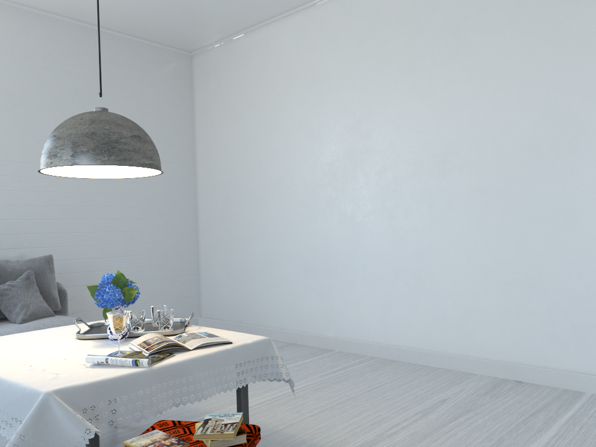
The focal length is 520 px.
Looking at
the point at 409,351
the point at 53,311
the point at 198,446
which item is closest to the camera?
the point at 198,446

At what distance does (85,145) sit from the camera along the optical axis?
2.38 m

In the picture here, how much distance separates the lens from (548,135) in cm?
396

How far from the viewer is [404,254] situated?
4824mm

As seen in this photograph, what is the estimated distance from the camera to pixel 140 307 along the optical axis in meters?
6.31

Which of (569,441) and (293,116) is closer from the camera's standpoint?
(569,441)

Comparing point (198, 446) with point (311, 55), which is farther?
point (311, 55)

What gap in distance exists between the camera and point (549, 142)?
395 cm

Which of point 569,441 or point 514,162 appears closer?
point 569,441

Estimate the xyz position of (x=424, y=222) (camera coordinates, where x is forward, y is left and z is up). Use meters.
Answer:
(4.68, -1.15, 0.10)

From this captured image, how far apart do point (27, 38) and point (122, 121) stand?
12.4 feet

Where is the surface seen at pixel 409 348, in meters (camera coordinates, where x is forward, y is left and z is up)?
(4.80, -1.04, -1.07)

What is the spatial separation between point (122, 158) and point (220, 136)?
4245 millimetres

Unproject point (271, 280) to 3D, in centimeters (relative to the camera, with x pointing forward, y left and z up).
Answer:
(602, 31, -55)

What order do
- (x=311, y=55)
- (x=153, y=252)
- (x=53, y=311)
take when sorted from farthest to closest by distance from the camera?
(x=153, y=252)
(x=311, y=55)
(x=53, y=311)

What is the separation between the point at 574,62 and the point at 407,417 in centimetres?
284

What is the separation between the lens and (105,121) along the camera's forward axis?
2.46 meters

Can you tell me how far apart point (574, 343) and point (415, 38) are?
2912 millimetres

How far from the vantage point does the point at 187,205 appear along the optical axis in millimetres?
6847

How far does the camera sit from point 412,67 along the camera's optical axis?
4720 millimetres

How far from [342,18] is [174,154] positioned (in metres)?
2.79

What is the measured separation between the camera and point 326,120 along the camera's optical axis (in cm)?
541

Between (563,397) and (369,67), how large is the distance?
332 centimetres
